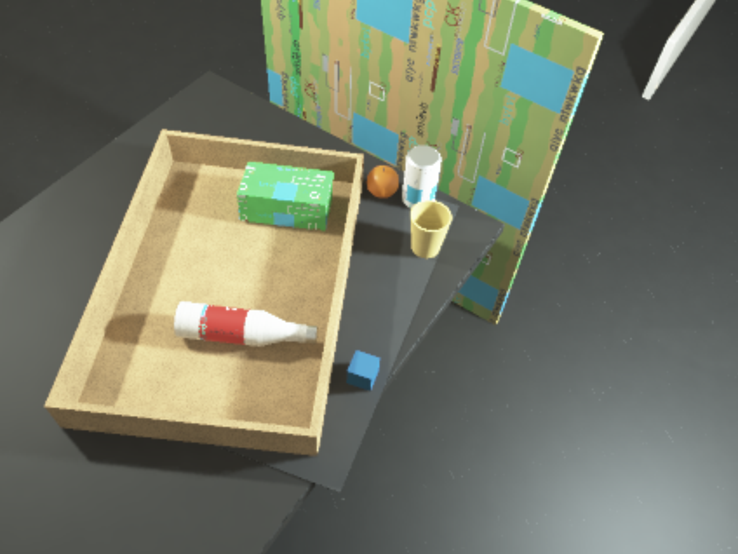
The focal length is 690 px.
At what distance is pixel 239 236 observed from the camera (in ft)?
4.385

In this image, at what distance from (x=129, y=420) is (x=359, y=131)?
1003 mm

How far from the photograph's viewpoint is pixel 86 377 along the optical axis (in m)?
1.143

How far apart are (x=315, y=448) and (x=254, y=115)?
31.51 inches

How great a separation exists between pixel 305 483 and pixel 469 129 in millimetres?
884

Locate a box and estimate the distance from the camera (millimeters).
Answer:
[286, 195], 1301 millimeters

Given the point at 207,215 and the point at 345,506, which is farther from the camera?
the point at 345,506

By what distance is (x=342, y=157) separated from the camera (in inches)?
54.27

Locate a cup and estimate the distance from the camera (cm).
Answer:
(429, 220), 132.4 cm

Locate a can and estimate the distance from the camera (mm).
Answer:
[420, 175], 1316 mm

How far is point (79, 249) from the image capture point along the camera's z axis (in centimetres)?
130.6

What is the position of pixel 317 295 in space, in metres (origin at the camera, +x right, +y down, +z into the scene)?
(-0.092, 0.033, 1.264)

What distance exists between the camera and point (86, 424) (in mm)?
1078

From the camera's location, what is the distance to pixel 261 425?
1034 millimetres

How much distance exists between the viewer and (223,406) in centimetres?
112.7

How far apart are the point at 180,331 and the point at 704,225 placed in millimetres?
1859

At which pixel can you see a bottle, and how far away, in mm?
(237, 326), 1153 mm

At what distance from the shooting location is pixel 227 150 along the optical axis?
140.2 centimetres

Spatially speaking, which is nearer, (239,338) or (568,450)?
(239,338)

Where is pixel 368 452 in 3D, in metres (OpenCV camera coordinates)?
(-0.001, 0.450, 1.774)
